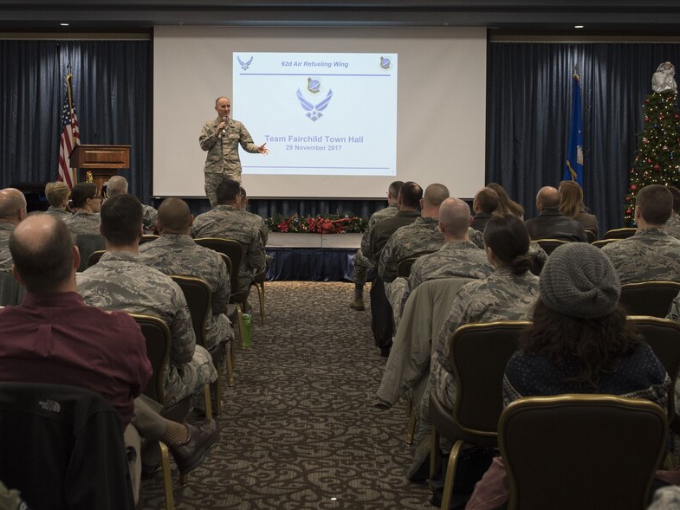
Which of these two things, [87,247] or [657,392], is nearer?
[657,392]

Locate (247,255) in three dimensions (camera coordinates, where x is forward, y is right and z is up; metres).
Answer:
(6.29, -0.70, 0.00)

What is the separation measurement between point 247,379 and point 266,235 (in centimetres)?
184

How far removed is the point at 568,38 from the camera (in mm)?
11903

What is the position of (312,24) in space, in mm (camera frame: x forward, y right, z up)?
(10946, -365, 3037)

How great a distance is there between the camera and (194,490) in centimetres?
345

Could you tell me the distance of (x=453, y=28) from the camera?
1119cm

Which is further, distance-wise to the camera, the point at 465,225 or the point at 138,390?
the point at 465,225

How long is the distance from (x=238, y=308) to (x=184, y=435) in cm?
291

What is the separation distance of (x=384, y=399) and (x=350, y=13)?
317 inches

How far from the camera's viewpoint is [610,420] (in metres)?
1.88

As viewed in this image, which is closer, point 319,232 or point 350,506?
point 350,506

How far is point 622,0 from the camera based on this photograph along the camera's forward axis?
1065cm

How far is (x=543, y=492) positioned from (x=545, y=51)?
10840 mm

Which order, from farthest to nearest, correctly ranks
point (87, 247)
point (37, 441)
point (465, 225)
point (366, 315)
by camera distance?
point (366, 315)
point (87, 247)
point (465, 225)
point (37, 441)

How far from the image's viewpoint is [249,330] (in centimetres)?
631

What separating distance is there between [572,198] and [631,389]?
16.7ft

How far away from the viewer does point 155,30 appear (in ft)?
37.1

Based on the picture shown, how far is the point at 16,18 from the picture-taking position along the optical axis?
36.3 feet

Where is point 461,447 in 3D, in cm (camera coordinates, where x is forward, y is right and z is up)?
(294, 43, -68)

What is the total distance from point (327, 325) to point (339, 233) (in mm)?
3560

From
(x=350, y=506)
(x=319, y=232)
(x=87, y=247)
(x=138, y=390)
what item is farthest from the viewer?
(x=319, y=232)

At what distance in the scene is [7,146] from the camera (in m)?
12.3
